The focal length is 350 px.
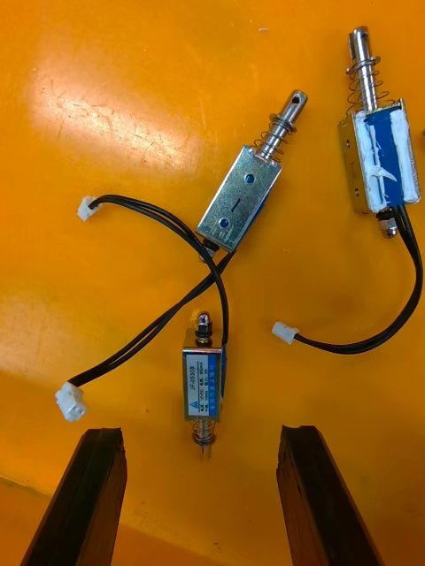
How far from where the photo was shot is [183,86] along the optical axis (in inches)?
4.44

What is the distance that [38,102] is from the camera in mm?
116

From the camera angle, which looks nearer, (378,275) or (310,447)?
(310,447)

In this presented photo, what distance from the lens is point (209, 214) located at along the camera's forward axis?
107 millimetres

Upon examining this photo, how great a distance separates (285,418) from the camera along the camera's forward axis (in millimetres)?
137

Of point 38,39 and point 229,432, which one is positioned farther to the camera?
point 229,432

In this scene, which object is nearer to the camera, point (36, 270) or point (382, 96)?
point (382, 96)

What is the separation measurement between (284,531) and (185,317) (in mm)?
106

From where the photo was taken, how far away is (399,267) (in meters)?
0.121

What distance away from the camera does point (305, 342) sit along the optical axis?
12.2cm

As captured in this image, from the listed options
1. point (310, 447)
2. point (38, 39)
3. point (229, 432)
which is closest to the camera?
point (310, 447)

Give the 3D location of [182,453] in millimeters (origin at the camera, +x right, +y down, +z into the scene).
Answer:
(-9, 75, 144)

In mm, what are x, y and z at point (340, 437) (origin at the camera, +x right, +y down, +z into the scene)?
(54, 65, 138)

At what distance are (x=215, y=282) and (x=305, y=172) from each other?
4.8 centimetres

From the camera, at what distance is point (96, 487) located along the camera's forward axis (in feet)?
0.261

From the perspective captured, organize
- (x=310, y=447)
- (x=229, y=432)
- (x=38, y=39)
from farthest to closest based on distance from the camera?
(x=229, y=432), (x=38, y=39), (x=310, y=447)

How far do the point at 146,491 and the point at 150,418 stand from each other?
3.6cm

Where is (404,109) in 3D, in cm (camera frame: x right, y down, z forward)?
(5.8, -4.8, 9.9)

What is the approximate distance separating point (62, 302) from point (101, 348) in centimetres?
2.3

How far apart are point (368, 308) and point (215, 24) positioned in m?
0.108

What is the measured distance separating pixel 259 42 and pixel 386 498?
179 millimetres

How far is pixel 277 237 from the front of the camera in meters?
0.122

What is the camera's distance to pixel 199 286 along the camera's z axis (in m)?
0.123
